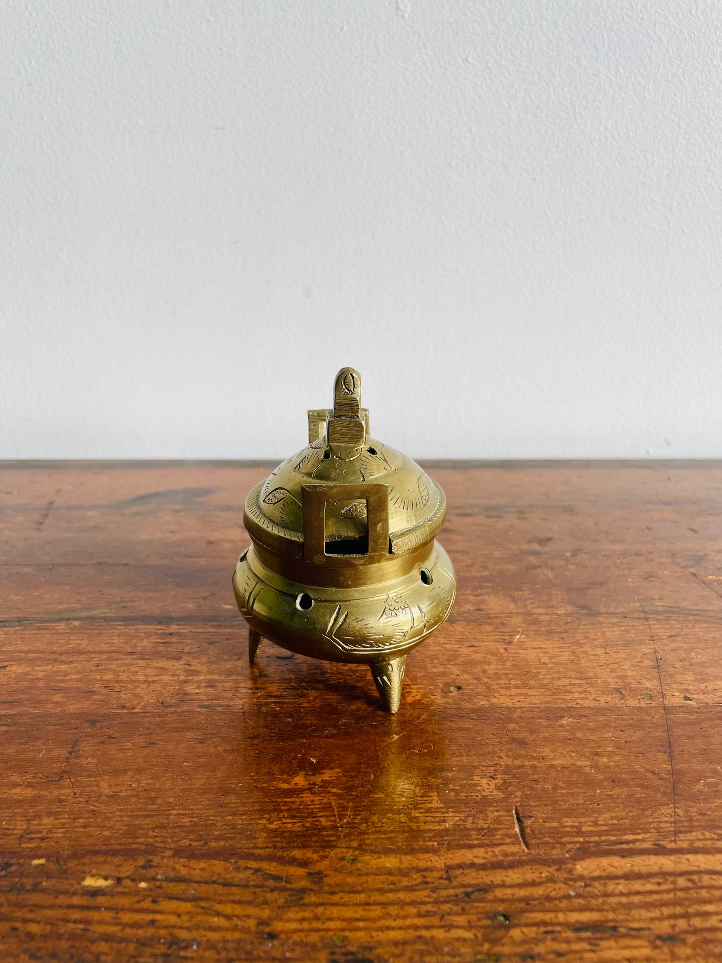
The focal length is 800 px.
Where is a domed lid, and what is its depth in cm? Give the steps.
Location: (345, 489)
Opposite edges: (249, 493), (441, 489)
Size in the image = √((441 - 249)² + (493 - 489)²) = 192 px
Physical size ≈ 6.5 cm
Depth = focal length · physical size / size in the image = 800 · 6.5 / 192 = 27.1 cm
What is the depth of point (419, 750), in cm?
26.8
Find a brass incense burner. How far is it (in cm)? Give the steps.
Location: (346, 550)
Opposite edges: (340, 371), (392, 712)
Size in the image = √((392 - 340)² + (712 - 371)²) = 345 px
Physical size ≈ 11.6 cm
Depth = focal length · physical size / size in the image = 800 · 11.6 / 345 = 26.9 cm
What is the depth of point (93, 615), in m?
0.34
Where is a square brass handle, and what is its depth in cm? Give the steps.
Location: (338, 495)
Opposite edges: (303, 523), (388, 511)
Size in the image = √((388 - 303)² + (523 - 511)²) = 86 px
Physical size ≈ 2.7 cm
Depth = focal length · physical size / size in the image = 800 · 2.7 / 86 = 25.1 cm
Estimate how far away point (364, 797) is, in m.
0.25
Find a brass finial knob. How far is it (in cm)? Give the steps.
Location: (347, 414)
Opposite edges: (345, 457), (348, 368)
Size in the image = √((348 - 345)² + (457 - 368)²) = 89 px
Physical size ≈ 3.0 cm
Depth = focal length · physical size / size in the image = 800 · 3.0 / 89 = 27.0 cm
